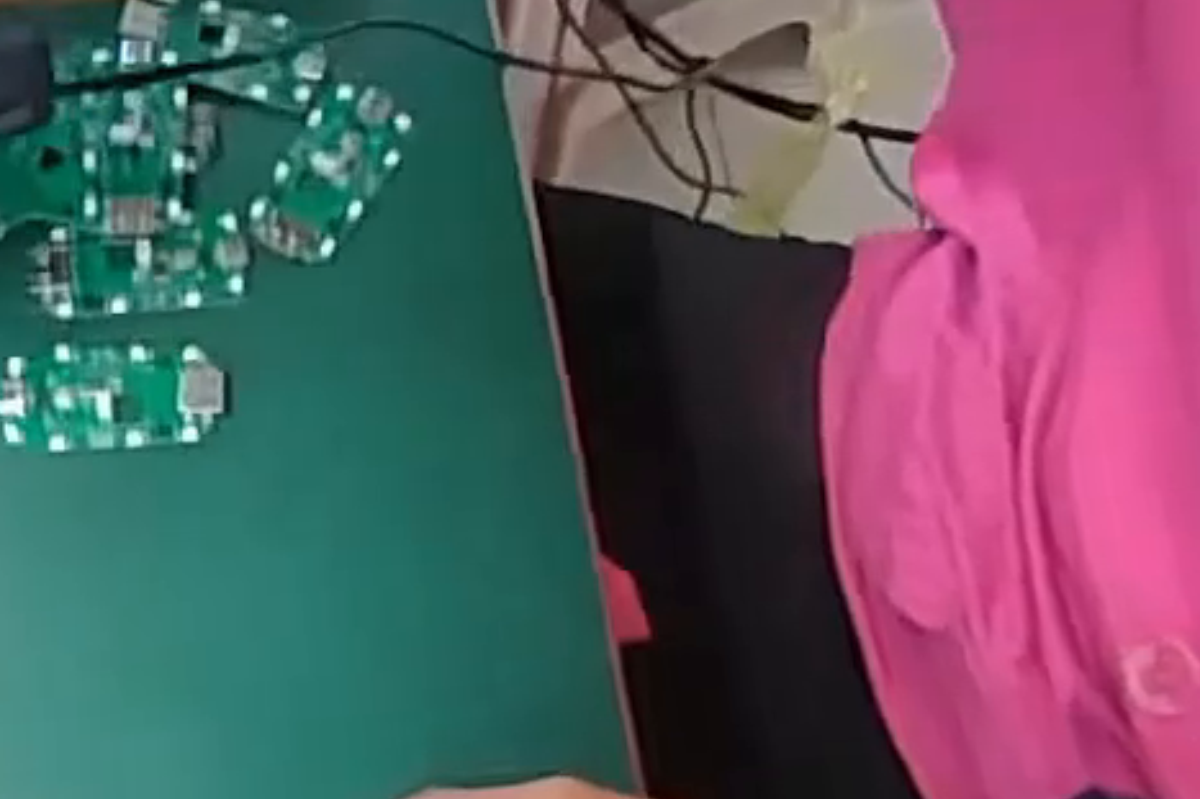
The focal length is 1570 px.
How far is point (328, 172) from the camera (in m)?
0.49
